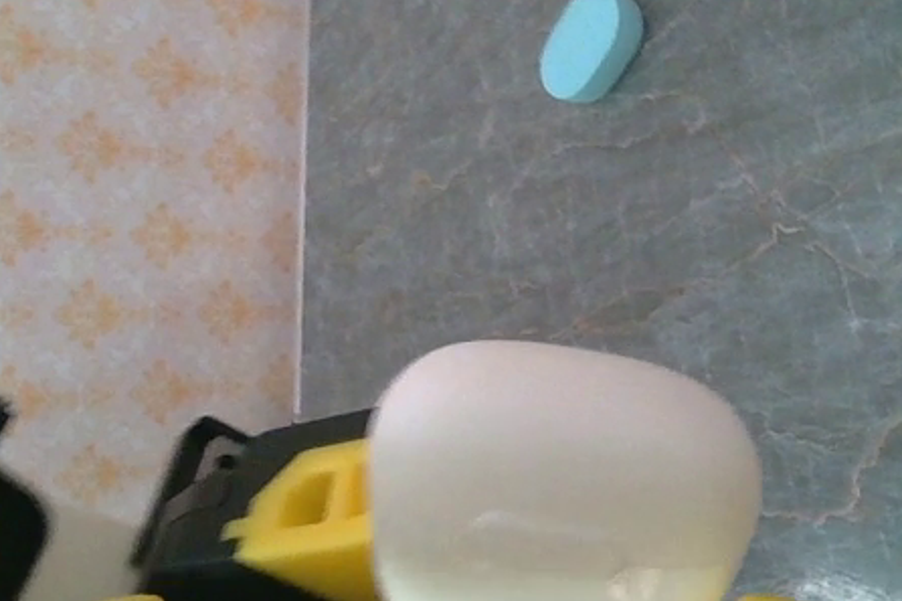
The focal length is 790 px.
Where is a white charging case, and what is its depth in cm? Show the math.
Position in the image: (563, 488)
Edge pixels: (370, 467), (753, 529)
Size in the image = √((753 − 370)² + (529 − 467)²) = 388 px
Physical size ≈ 4.2 cm
Distance from the camera = focal length × physical size ÷ size in the image = 790 × 4.2 ÷ 388 = 8.6 cm
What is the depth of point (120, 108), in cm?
67.5
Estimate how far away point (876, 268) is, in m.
0.314
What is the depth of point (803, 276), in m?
0.339
